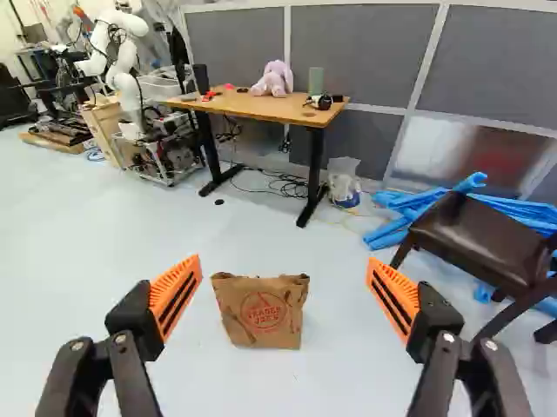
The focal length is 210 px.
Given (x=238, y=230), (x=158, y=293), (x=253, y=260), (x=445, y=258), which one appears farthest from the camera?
(x=238, y=230)

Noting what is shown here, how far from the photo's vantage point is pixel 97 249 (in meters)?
1.293

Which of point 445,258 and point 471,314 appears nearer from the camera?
point 445,258

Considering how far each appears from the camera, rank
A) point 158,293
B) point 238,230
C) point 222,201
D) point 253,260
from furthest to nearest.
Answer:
1. point 222,201
2. point 238,230
3. point 253,260
4. point 158,293

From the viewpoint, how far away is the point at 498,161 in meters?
1.303

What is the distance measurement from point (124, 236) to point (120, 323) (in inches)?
62.84

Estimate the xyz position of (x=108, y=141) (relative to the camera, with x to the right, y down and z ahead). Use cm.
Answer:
(-159.1, -68.4, 185.0)

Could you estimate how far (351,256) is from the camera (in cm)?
126.5

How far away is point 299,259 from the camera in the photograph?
124.7cm

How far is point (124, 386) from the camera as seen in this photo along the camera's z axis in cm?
8.4

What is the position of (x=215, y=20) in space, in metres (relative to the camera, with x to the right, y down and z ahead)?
(-0.500, -1.404, 1.456)

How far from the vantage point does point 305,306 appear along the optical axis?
1.034 m

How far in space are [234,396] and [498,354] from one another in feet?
3.120

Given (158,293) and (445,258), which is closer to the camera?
(158,293)

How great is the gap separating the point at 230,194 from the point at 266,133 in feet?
2.053

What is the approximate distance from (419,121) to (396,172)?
38.0cm

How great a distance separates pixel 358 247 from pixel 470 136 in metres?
0.994

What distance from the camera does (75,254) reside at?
1262 millimetres

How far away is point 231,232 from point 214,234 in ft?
0.355

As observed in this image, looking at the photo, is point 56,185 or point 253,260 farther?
point 56,185

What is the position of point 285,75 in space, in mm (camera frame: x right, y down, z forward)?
(0, -947, 1380)

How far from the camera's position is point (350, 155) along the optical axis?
64.86 inches

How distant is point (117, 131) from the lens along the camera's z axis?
1869 mm
